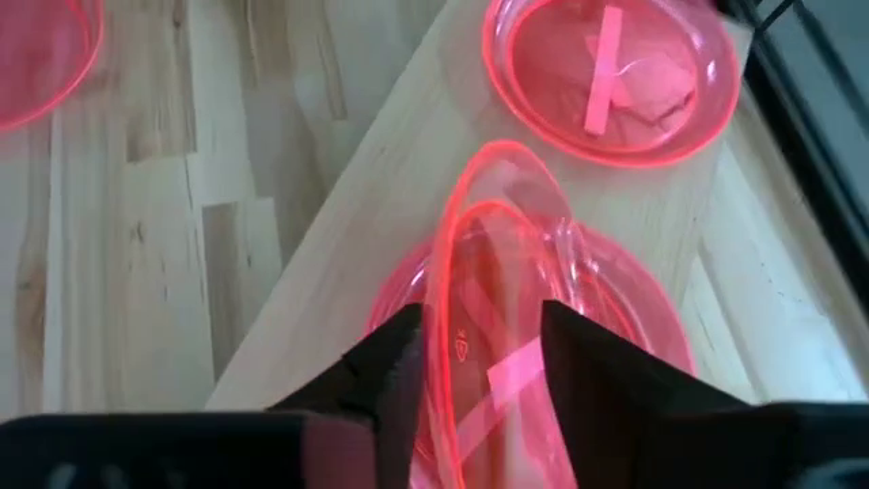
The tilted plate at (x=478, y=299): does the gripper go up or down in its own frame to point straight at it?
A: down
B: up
A
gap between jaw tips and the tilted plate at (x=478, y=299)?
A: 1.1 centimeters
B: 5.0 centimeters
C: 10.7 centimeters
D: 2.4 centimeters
C
